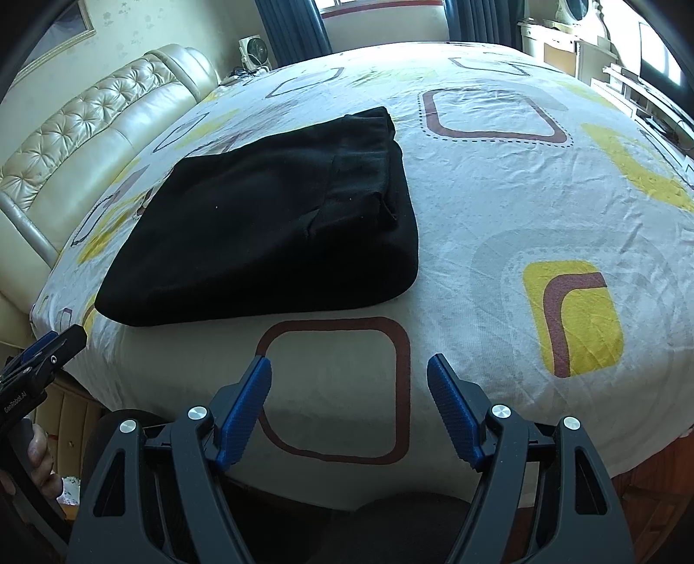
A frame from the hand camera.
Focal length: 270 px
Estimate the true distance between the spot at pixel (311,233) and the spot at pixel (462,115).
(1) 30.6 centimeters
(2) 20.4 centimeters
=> (1)
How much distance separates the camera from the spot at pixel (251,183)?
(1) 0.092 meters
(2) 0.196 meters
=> (2)
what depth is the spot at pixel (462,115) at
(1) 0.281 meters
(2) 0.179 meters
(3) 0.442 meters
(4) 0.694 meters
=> (1)
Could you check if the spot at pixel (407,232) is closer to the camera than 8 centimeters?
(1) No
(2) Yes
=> (1)
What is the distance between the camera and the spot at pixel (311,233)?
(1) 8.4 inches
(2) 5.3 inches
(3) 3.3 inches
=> (2)
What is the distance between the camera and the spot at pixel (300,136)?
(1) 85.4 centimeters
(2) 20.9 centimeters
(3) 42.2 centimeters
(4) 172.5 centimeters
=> (2)
